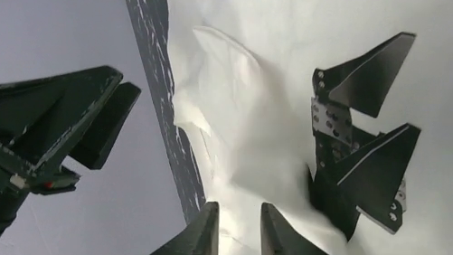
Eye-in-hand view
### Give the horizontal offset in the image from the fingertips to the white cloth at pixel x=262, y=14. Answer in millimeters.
right: 13

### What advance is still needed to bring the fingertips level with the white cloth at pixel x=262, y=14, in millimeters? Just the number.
109

